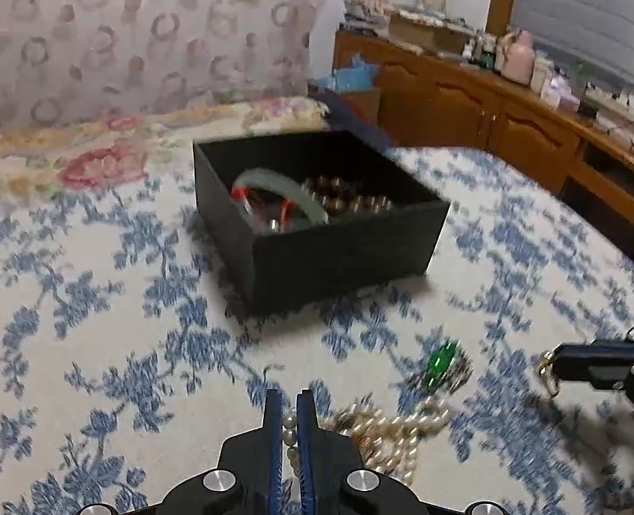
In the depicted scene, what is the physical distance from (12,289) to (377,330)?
0.238 m

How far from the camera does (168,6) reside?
5.167 feet

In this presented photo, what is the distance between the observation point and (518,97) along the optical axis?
1274 mm

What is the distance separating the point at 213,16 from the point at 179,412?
2.075 metres

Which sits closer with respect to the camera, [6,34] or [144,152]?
[144,152]

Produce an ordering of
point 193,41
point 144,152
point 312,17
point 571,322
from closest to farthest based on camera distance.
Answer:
point 571,322
point 144,152
point 193,41
point 312,17

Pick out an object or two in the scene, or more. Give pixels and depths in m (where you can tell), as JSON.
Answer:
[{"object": "pearl necklace", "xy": [393, 433]}, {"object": "black open box", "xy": [343, 250], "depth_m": 0.216}, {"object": "pale green bangle", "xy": [283, 185]}, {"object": "patterned cloth", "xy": [95, 11], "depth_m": 1.398}, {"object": "wooden sideboard", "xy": [517, 120], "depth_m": 1.301}]

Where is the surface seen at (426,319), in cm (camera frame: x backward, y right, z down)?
(-23.4, 6.7, 3.7)

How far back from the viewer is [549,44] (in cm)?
146.1

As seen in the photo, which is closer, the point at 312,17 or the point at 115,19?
the point at 115,19

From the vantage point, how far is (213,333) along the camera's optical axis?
0.675 feet

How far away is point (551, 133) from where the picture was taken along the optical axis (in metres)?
1.186

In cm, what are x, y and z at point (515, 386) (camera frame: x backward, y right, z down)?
(-20.0, 11.5, 7.0)

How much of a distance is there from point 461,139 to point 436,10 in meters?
0.877

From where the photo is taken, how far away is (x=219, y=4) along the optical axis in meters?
1.688

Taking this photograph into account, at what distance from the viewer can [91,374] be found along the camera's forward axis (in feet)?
0.567

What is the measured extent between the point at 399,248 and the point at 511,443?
13.0 cm

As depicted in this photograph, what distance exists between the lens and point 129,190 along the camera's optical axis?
1.043 ft
